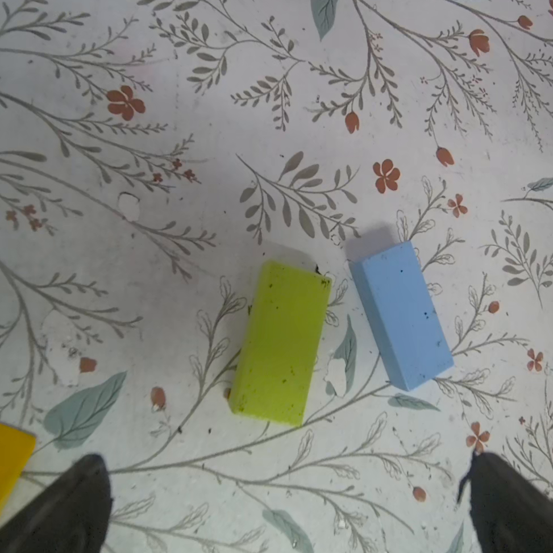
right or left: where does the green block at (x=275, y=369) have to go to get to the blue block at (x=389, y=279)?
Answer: Right.
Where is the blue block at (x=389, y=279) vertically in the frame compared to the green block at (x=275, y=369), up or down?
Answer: Up.
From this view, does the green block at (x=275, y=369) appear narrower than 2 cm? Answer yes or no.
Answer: No.
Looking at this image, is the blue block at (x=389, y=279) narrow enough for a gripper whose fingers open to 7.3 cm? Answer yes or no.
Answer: Yes.
